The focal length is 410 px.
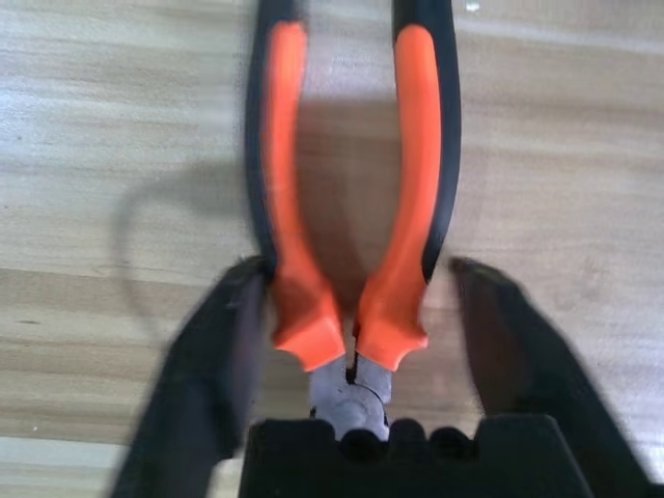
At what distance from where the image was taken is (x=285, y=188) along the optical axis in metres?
0.11

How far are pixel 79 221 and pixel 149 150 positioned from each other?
0.03 meters

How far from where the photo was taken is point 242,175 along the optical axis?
0.376 ft

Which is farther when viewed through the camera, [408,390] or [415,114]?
[408,390]

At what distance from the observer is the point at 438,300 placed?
0.399 ft

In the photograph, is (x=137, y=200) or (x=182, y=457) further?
(x=137, y=200)

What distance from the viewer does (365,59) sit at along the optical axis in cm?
10.9

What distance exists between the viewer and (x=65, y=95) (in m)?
0.11

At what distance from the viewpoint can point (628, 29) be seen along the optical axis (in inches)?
4.24

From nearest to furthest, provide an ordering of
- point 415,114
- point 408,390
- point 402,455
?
point 402,455 → point 415,114 → point 408,390

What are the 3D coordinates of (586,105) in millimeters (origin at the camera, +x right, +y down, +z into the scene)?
(71, -39, 111)

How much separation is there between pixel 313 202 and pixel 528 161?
2.41 inches

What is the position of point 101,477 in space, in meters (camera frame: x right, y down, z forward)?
(-0.073, 0.075, 0.131)

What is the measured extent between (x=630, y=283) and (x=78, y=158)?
164mm

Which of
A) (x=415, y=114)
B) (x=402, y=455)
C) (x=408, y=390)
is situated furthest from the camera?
(x=408, y=390)

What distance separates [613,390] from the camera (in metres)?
0.13

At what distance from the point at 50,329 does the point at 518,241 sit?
14.2 centimetres

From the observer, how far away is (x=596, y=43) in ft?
0.35

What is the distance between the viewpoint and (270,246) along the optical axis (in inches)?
4.19

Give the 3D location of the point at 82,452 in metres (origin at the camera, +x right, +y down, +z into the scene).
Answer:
(-0.078, 0.066, 0.130)

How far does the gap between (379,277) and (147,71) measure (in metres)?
0.08

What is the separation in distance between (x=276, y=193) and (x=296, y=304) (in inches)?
1.13

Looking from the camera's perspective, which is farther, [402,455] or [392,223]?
[392,223]
